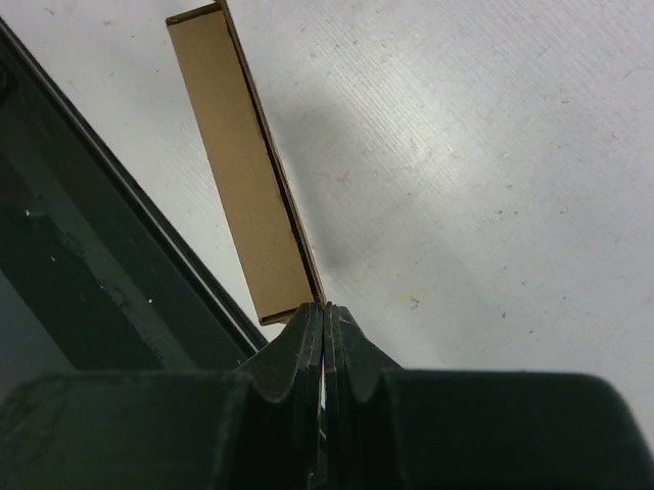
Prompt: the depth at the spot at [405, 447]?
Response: 1.1 inches.

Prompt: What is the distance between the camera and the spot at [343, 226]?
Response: 11.5 inches.

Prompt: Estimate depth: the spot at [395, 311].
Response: 11.4 inches.

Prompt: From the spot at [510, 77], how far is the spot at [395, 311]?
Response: 7.0 inches.

